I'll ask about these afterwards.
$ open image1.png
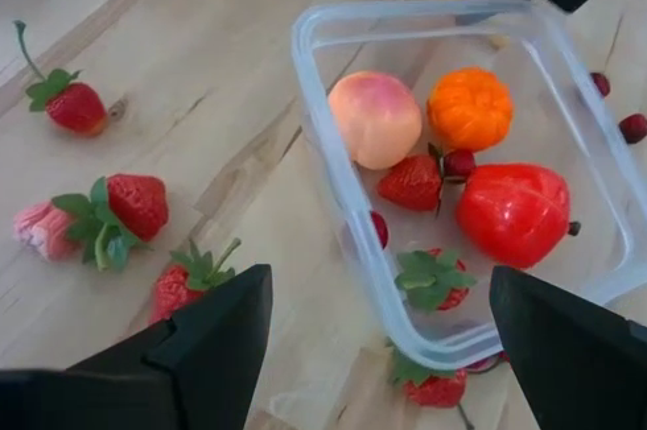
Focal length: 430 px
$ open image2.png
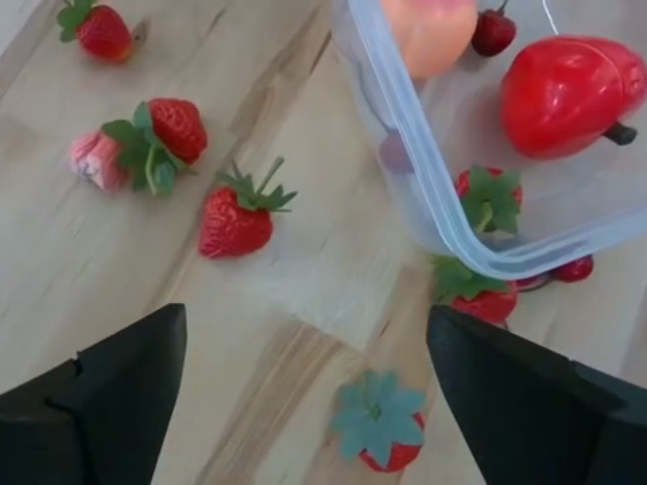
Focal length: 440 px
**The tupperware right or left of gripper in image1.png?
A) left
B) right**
B)

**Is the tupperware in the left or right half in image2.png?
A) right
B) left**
A)

